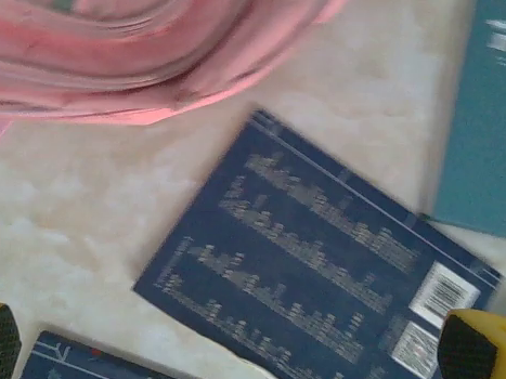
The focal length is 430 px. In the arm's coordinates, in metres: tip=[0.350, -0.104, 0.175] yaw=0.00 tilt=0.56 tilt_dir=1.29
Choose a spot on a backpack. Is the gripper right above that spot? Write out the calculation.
Backpack: pixel (112, 16)
Where the gripper would land: (189, 249)
Gap right in the image ~ -0.039 m
Gap up in the image ~ 0.111 m
Image right, in the arm's axes = (cos(yaw), sin(yaw)) = (cos(0.00), sin(0.00)) = (1.000, 0.000)
Image up, in the arm's axes = (-sin(yaw), cos(yaw)) = (0.000, 1.000)
Move = gap right * image right + gap up * image up = -0.039 * (1.000, 0.000) + 0.111 * (0.000, 1.000) = (-0.039, 0.111) m
New position = tip + move = (0.350, -0.104) + (-0.039, 0.111) = (0.311, 0.007) m
Length of the move = sqrt((-0.039)**2 + 0.111**2) = 0.118 m
Lined up (within 0.02 m)? 0.118 >= 0.02, so no
